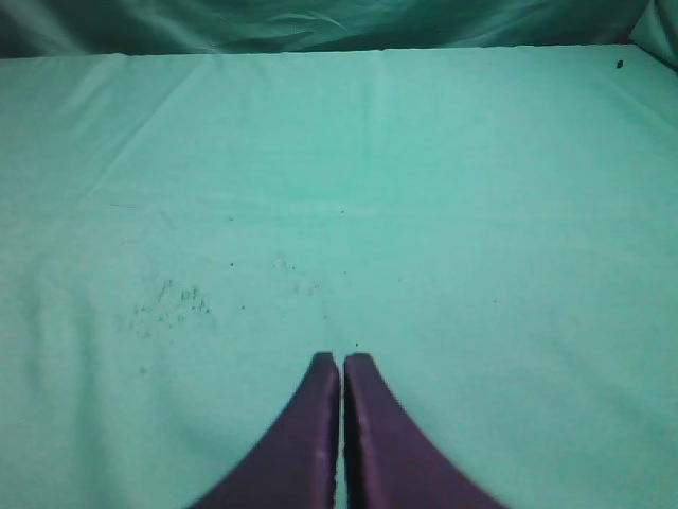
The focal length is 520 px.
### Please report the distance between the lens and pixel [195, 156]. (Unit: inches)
Its depth is about 18.8 inches.

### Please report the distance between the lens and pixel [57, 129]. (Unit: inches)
Its depth is about 21.4 inches.

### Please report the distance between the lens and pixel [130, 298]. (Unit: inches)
Its depth is about 13.3 inches.

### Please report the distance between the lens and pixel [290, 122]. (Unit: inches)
Its depth is about 20.2 inches.

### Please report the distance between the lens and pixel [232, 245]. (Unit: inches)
Its depth is about 14.6 inches.

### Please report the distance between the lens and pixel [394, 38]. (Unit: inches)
Its depth is about 25.4 inches.

